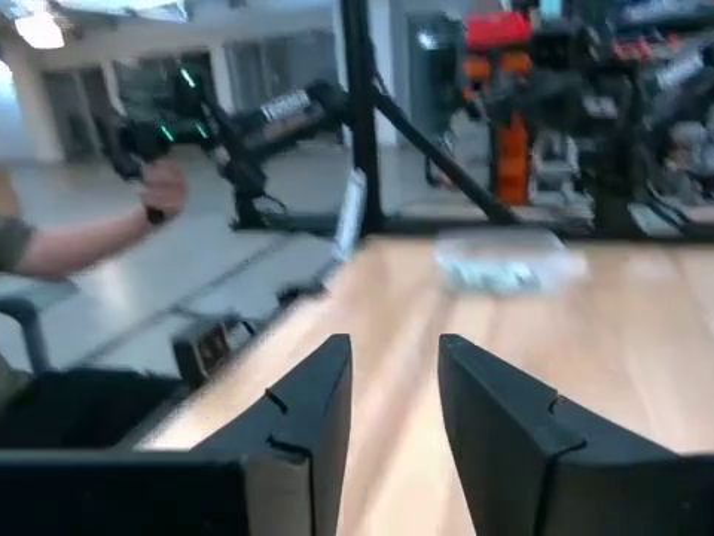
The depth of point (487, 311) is 20.3 in.
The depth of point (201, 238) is 146.5 in.
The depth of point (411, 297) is 22.3 in.
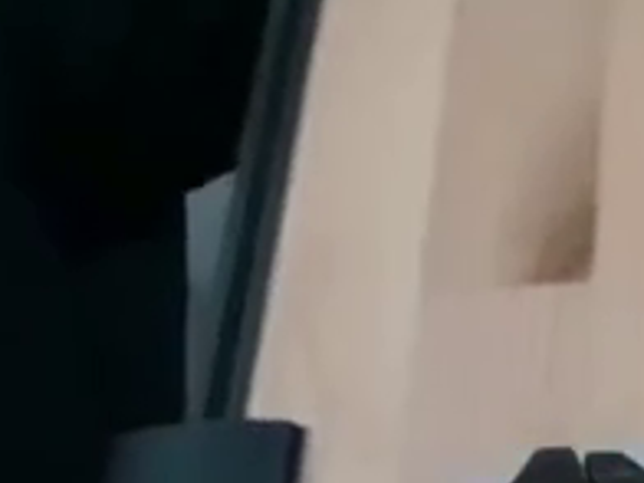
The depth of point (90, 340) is 24.6 in.
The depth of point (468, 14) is 12.1 in.
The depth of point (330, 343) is 11.1 in.
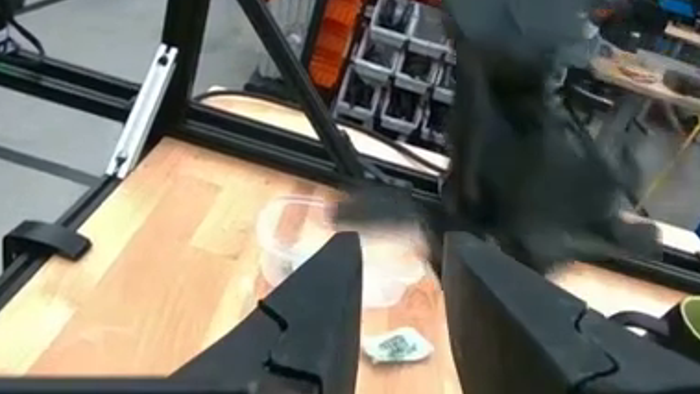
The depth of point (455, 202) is 12.9 in.
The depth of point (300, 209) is 24.2 in.
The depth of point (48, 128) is 82.1 in.
